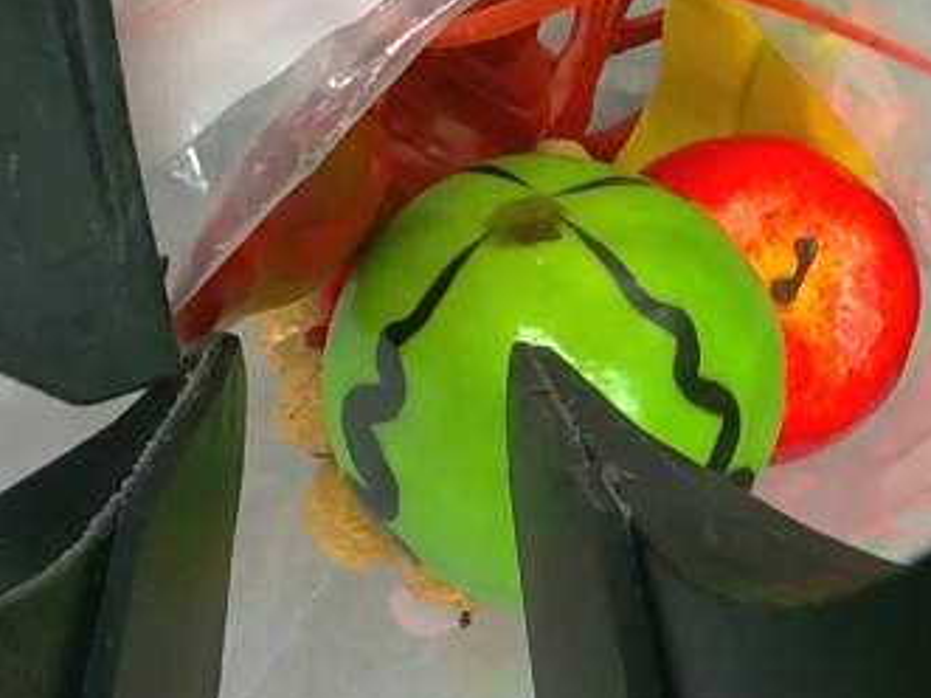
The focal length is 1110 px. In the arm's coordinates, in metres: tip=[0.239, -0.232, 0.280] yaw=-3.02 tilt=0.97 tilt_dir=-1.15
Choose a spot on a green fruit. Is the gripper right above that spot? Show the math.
Green fruit: at (580, 260)
Spot straight below the gripper: (424, 351)
Gap right in the picture ≈ 0.022 m
Gap up in the picture ≈ 0.013 m
Picture right, in the arm's axes = (cos(yaw), sin(yaw)) = (cos(-3.02), sin(-3.02)) = (-0.993, -0.121)
Picture up, in the arm's axes = (-sin(yaw), cos(yaw)) = (0.121, -0.993)
Move = gap right × picture right + gap up × picture up = 0.022 × (-0.993, -0.121) + 0.013 × (0.121, -0.993) = (-0.020, -0.016) m
Goal = tip + move = (0.239, -0.232) + (-0.020, -0.016) = (0.219, -0.248) m
Length of the move = √((-0.020)² + (-0.016)²) = 0.026 m
Lined up (within 0.02 m)? 0.026 ≥ 0.02, so no
